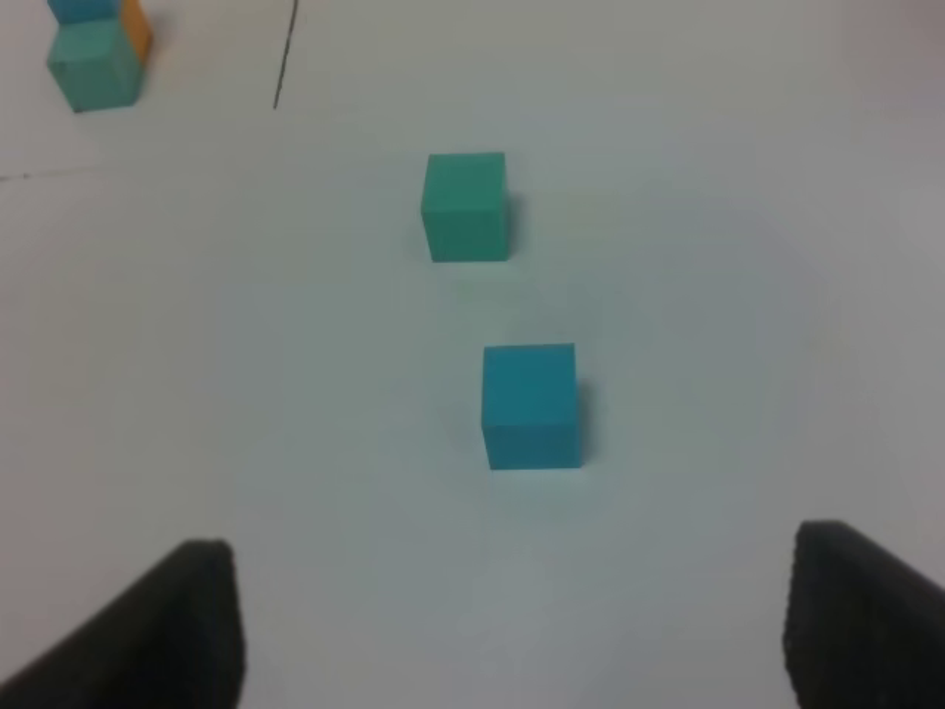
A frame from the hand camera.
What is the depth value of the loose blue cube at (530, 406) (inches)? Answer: 13.8in from the camera.
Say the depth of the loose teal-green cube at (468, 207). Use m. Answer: The camera is 0.423m from the loose teal-green cube at (468, 207).
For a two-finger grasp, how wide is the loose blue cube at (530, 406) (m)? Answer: Close to 0.039m.
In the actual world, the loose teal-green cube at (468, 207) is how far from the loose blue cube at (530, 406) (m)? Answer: Approximately 0.119m.
